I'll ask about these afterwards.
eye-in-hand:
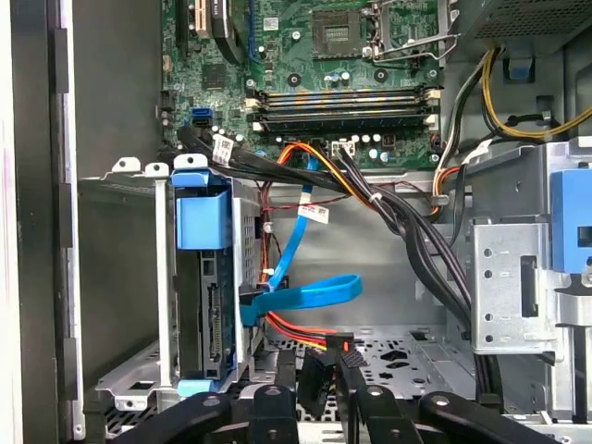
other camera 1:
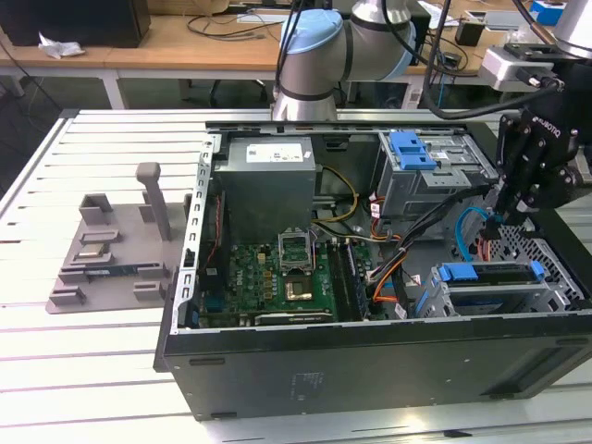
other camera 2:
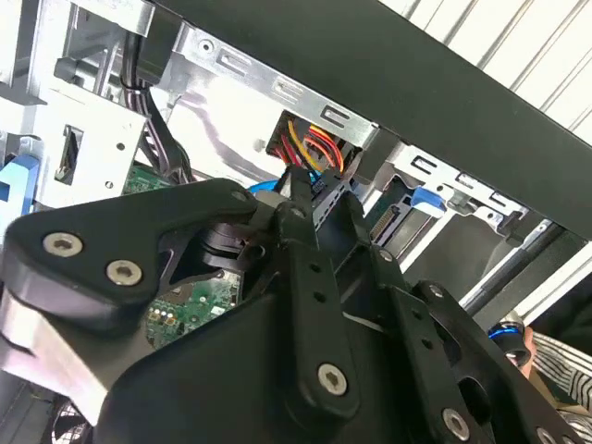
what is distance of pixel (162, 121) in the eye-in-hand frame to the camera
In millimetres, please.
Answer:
Pixel (162, 121) in the eye-in-hand frame is at a depth of 325 millimeters.
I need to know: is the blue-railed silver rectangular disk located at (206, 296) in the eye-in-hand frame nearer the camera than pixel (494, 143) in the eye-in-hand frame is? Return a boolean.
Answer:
True
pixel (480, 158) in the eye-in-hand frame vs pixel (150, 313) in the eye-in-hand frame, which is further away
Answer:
When pixel (480, 158) in the eye-in-hand frame and pixel (150, 313) in the eye-in-hand frame are compared by camera distance, the farther is pixel (150, 313) in the eye-in-hand frame.
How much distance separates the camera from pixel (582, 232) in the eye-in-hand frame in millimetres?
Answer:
The camera sees pixel (582, 232) in the eye-in-hand frame at a depth of 159 millimeters.
